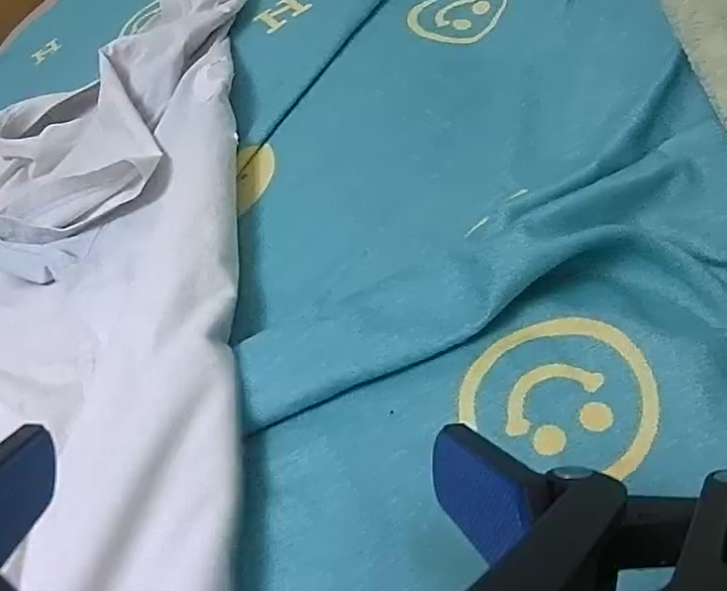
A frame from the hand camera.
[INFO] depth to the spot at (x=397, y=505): 10.4in
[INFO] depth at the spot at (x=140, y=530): 11.6in
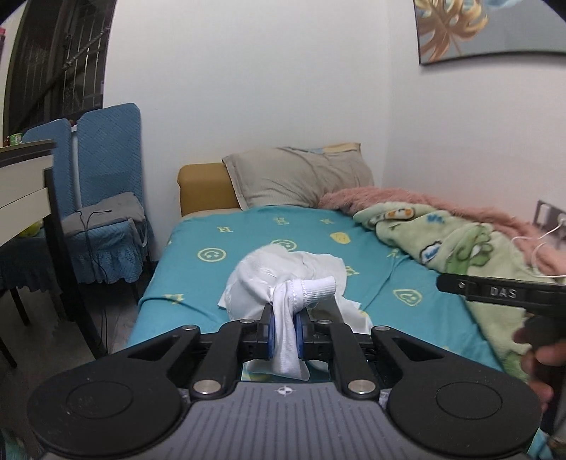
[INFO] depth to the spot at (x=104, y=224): 31.1in
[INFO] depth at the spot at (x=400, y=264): 27.0in
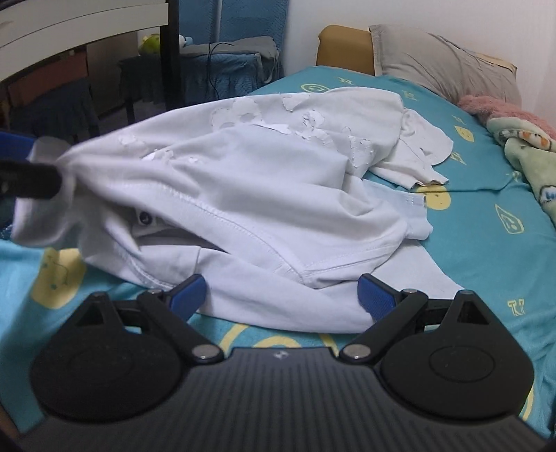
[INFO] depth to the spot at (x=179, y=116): 7.5in
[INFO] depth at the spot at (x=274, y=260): 5.4in
